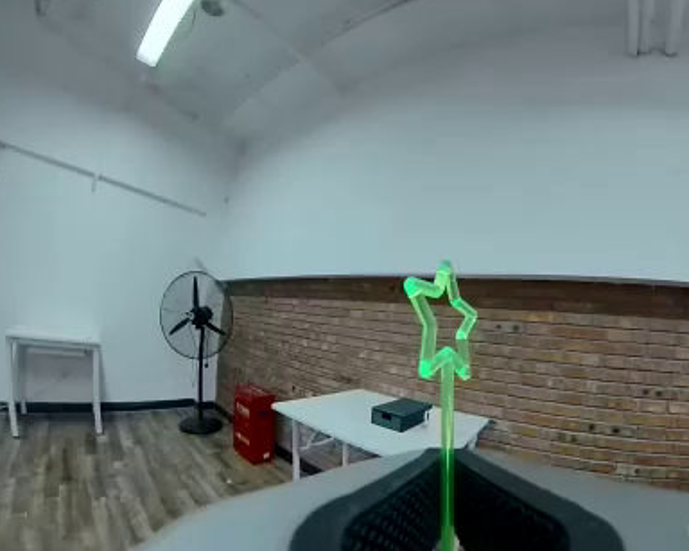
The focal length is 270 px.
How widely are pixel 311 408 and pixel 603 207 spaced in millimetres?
1533

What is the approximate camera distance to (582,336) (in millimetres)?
810

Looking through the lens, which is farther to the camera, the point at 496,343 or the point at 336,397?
the point at 336,397

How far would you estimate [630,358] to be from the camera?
2.100 ft

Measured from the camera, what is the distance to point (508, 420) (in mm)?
934

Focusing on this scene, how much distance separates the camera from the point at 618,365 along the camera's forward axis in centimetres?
67.0

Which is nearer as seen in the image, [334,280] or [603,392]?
[603,392]

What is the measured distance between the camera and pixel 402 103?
5.686 ft

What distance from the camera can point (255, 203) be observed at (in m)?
2.800

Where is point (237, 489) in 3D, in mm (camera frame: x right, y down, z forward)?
(-804, 1331, 1504)

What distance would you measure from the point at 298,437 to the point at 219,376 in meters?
2.184

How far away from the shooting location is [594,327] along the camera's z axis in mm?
781

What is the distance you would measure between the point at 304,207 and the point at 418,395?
1.595m

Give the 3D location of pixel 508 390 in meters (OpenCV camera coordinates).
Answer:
(0.712, 0.512, 0.974)

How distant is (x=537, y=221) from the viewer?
0.954 m

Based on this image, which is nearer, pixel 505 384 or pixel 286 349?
pixel 505 384

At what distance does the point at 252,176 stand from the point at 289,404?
2.622 metres

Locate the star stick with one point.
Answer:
[444,404]
